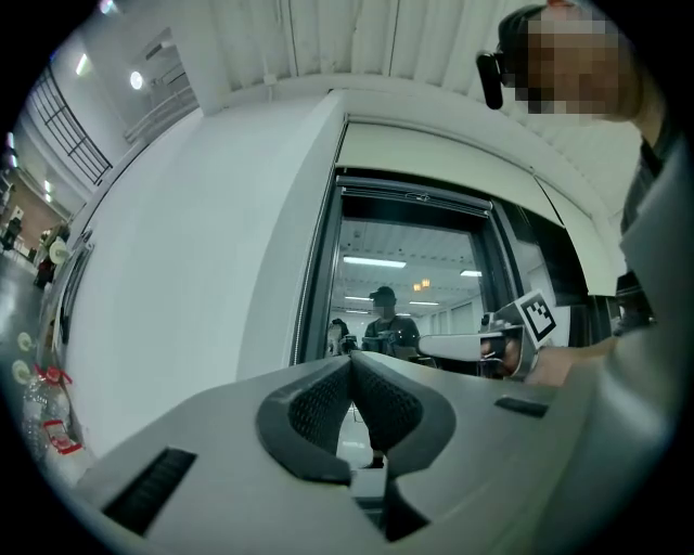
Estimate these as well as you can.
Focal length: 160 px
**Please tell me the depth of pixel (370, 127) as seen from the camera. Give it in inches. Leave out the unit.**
32.5

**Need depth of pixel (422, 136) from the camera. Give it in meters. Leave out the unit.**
0.803

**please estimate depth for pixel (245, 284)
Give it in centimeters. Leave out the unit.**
24.5

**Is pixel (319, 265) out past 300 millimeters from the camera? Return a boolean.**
True

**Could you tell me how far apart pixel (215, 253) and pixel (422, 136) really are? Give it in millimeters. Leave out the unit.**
1250

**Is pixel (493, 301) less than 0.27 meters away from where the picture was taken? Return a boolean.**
False

